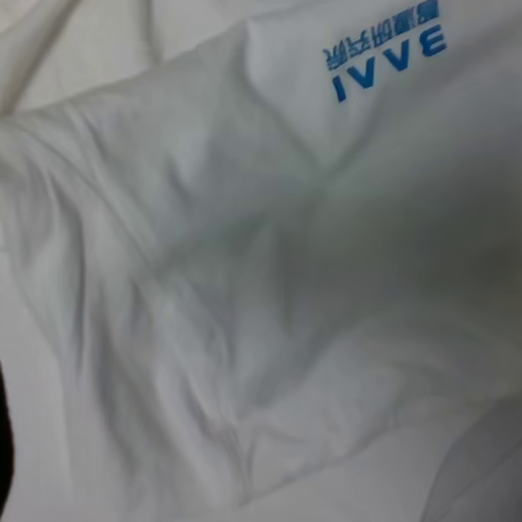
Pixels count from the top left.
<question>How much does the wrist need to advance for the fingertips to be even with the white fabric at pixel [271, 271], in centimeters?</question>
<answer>18.9</answer>
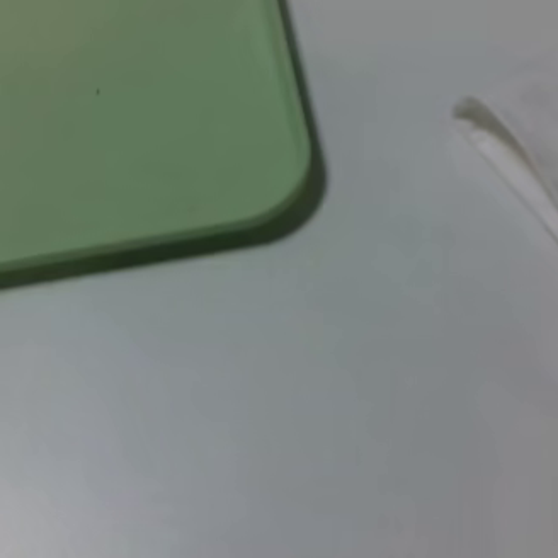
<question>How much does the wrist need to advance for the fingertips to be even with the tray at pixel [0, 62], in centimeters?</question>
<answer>35.1</answer>
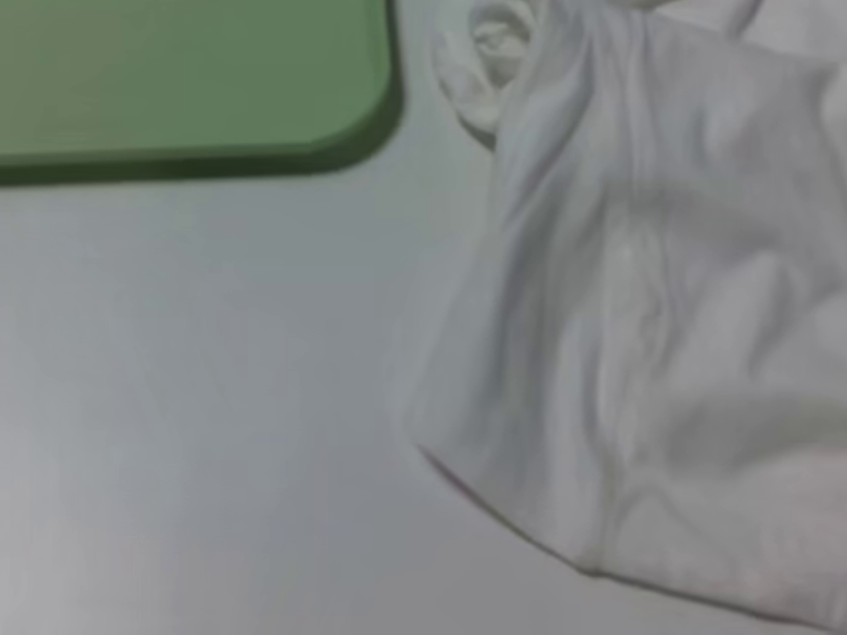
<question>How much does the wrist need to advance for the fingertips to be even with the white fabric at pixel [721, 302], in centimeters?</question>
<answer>22.4</answer>
